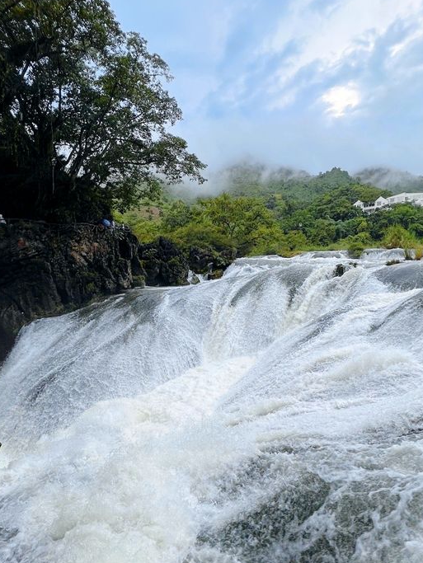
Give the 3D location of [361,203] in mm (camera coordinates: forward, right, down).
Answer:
(53004, 22936, -11901)

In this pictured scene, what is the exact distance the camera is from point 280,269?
10080mm

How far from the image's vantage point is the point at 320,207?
45097mm

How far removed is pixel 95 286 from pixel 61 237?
2.05 metres

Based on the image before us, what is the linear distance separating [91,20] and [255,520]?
13650mm

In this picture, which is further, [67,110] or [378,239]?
[378,239]

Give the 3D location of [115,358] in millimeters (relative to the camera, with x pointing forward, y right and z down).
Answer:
(7453, -2008, 1614)

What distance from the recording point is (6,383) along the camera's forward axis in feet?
27.3

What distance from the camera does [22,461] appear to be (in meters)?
4.90

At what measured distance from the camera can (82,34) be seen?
11727 mm

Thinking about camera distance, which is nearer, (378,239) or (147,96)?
(147,96)

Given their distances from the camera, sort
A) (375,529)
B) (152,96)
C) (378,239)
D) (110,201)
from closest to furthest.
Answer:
(375,529)
(152,96)
(110,201)
(378,239)

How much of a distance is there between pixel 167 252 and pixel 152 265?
49.3 inches

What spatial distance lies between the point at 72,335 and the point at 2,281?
3.98 m

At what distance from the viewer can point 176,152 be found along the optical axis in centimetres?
1451

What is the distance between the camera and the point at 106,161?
44.2 feet

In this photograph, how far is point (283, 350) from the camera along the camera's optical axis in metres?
5.91

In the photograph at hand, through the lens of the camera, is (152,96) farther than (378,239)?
No

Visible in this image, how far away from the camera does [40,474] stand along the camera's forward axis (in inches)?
166

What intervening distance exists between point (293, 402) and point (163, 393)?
9.67ft

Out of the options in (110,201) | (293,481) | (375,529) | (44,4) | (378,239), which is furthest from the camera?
(378,239)

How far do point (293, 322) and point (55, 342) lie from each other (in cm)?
612

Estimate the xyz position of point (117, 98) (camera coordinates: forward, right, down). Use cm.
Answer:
(1227, -315, -617)
